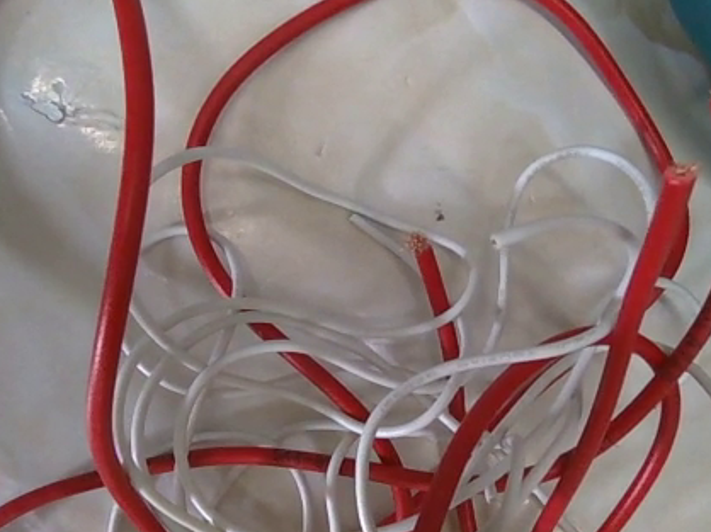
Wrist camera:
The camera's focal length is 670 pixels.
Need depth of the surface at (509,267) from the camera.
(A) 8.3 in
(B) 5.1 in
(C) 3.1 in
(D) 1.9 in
(B) 5.1 in
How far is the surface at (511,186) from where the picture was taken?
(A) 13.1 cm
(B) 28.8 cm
(A) 13.1 cm
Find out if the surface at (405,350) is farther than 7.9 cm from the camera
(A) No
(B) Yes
(B) Yes
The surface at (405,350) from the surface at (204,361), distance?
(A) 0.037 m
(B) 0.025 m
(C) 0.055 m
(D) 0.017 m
(A) 0.037 m
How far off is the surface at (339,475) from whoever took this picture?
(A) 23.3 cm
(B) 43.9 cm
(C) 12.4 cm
(C) 12.4 cm
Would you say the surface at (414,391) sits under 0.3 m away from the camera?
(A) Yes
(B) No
(A) Yes
